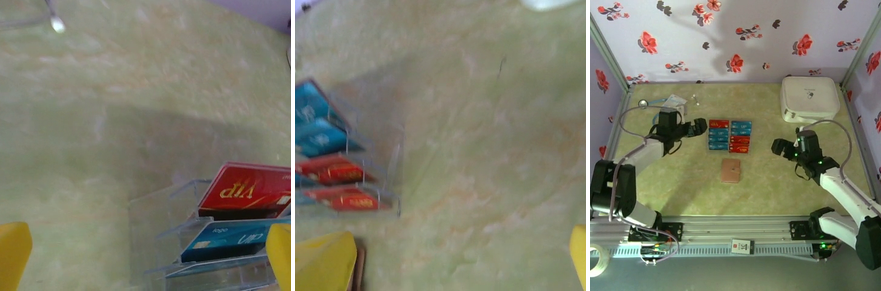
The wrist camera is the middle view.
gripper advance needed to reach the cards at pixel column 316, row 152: 5.9 inches
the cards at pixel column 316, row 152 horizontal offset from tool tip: 5.9 inches to the left
